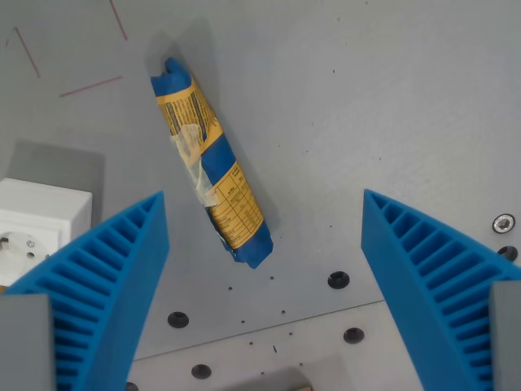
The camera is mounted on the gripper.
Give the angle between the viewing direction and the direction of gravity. 25°
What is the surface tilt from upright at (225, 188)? 45°
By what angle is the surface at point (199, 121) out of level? 50°
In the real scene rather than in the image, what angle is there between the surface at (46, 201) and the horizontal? 88°
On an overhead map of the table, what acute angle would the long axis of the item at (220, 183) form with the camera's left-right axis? 67°
